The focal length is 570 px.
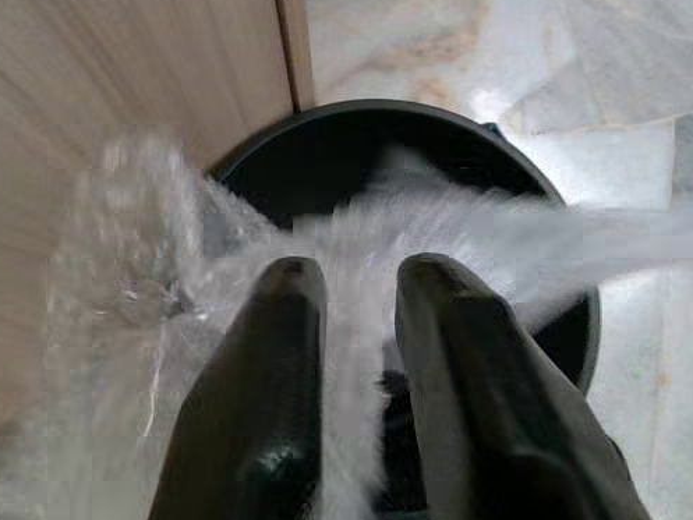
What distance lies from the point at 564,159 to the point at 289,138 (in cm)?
41.8

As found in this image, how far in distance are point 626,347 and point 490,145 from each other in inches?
13.94

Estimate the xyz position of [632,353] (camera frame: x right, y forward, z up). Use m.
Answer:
(0.309, 0.630, -0.101)

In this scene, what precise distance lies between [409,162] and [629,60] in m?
0.47

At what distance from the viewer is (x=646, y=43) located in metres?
0.75

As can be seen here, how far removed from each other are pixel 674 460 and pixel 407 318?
63.8 centimetres

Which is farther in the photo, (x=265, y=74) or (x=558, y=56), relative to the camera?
(x=558, y=56)

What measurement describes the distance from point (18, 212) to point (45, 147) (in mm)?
49

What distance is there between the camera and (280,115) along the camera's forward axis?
1.332 feet

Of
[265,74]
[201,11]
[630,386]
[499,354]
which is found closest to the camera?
[499,354]

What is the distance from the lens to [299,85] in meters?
0.39

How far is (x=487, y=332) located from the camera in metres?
0.07

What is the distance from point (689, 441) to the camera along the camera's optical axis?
60.9 centimetres

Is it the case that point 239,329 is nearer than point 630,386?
Yes

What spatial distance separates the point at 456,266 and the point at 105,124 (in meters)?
0.26

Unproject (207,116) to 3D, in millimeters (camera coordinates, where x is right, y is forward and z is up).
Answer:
(-88, 351, 91)

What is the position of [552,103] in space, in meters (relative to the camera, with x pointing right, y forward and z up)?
(0.261, 0.720, 0.198)

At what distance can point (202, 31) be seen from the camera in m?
0.29

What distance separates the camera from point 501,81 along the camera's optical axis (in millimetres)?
729

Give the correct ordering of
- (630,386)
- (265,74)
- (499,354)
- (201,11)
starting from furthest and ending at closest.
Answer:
(630,386), (265,74), (201,11), (499,354)

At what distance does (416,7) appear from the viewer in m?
0.77

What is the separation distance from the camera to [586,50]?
745 millimetres
